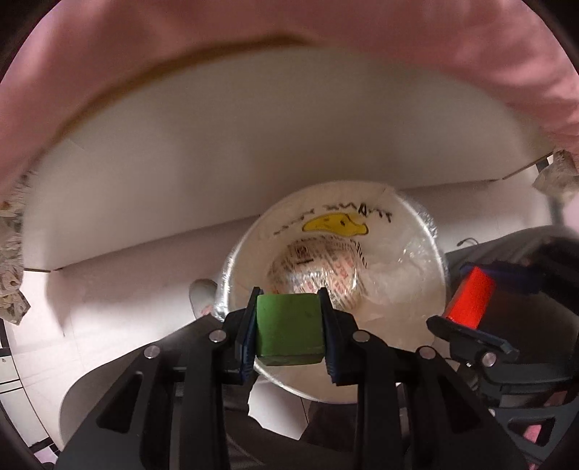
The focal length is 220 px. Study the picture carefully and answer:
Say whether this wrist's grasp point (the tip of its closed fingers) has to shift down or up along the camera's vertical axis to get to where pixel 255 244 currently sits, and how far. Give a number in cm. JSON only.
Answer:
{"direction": "up", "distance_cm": 3.1}

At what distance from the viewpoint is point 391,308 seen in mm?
314

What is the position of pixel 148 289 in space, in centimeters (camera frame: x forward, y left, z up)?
(46.9, 36.6, -12.4)

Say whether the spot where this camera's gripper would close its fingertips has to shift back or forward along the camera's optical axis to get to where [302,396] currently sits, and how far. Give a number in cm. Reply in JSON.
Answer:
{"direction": "forward", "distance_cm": 5.9}

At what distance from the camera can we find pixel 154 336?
45.3 centimetres

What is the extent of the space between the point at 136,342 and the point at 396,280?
0.644 metres

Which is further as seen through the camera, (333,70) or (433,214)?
(433,214)

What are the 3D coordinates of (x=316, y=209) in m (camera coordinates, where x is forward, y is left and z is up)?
(0.292, -0.032, 0.042)

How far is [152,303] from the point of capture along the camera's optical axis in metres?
0.465

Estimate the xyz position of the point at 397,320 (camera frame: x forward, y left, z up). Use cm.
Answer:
(28.3, -15.5, -11.8)

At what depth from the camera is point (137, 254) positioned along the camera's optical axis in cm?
47.5

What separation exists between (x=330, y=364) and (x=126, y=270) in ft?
2.002

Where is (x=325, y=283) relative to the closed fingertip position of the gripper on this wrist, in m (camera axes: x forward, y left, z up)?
(0.349, -0.073, -0.060)

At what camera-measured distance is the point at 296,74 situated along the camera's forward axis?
0.513 ft

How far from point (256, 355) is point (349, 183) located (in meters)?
0.195

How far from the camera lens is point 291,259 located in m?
0.482

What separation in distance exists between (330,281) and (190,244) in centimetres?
33.3

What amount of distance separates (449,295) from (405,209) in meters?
0.114

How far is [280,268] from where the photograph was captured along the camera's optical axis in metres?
0.477

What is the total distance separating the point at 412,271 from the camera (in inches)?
10.42

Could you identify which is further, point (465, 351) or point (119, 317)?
point (119, 317)

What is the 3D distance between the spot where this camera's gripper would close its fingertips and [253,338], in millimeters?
50

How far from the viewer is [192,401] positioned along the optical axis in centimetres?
4.5

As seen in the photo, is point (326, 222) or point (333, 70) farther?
point (326, 222)

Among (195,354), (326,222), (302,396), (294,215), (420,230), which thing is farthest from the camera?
(326,222)

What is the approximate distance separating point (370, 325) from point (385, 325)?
4.6cm

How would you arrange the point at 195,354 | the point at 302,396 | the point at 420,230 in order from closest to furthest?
the point at 195,354 → the point at 302,396 → the point at 420,230
